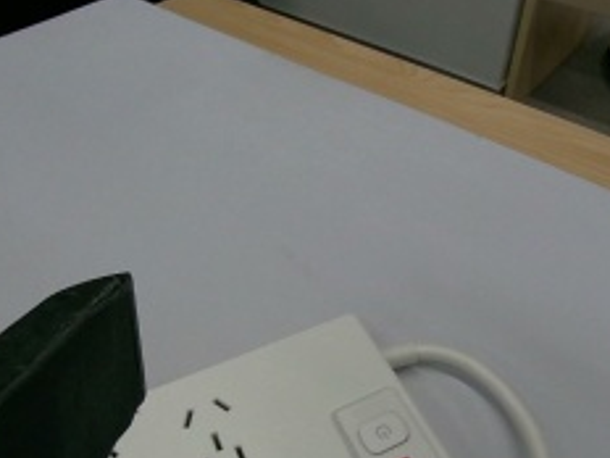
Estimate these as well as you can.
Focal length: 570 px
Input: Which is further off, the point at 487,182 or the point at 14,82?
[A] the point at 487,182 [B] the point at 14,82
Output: B
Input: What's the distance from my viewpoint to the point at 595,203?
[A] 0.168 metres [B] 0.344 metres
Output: B
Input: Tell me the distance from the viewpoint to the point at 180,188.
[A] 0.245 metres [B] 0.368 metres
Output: B
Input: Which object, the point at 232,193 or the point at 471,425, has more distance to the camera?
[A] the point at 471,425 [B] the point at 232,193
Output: B
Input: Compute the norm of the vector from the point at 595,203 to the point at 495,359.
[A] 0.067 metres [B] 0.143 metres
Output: B
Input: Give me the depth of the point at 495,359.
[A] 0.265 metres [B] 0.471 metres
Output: A
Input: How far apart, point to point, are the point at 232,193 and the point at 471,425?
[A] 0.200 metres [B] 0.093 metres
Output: A
